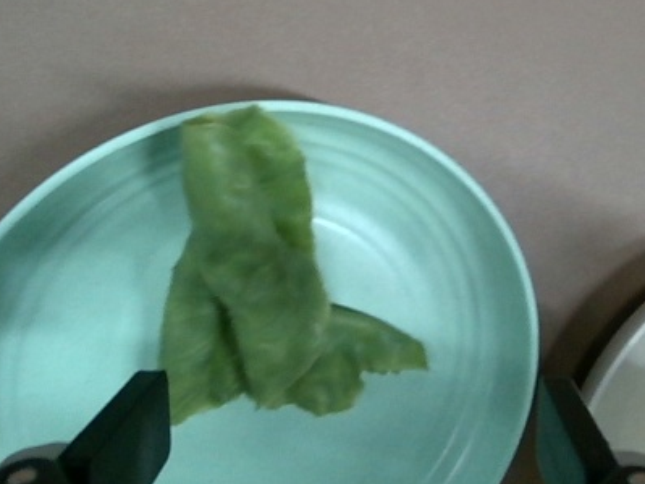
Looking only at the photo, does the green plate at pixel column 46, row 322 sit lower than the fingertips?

no

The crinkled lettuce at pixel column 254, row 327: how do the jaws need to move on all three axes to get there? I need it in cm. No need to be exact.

left by 3, up by 1, forward by 3

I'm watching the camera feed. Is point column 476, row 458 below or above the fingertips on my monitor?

below

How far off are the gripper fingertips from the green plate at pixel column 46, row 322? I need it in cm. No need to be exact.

10

